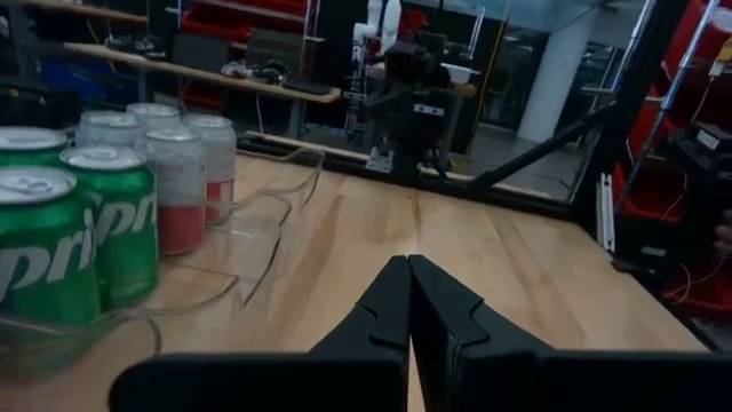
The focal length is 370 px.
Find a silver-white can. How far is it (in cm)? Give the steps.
Position in the image: (209, 126)
Endpoints: (206, 114), (229, 214)
Span in pixels = √((229 − 206)² + (214 − 114)²) = 103 px
Actual span ≈ 12.9 cm
Distance = focal length × actual span ÷ span in pixels = 370 × 12.9 ÷ 103 = 46.3 cm
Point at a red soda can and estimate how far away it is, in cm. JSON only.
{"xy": [174, 149], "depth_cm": 34.3}
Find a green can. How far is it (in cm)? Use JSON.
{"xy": [31, 144], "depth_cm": 27.2}
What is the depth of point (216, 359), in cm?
3.5
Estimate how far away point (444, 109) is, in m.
0.535
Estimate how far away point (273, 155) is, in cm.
77.1
